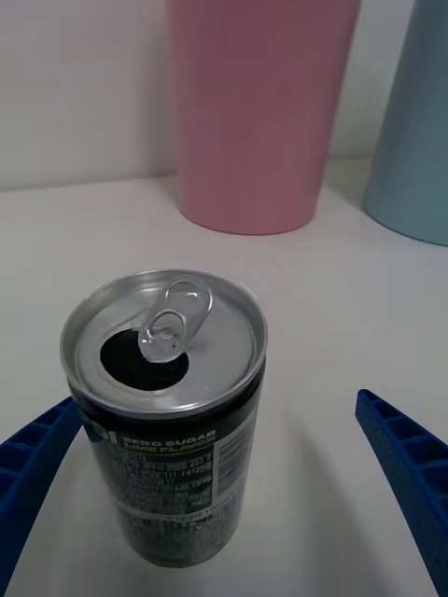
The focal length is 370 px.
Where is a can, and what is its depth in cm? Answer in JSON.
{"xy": [167, 390], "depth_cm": 8.3}
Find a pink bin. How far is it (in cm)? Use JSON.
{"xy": [256, 106], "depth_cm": 27.8}
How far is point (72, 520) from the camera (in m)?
0.15
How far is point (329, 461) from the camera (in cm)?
17.2
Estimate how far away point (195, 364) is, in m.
0.09
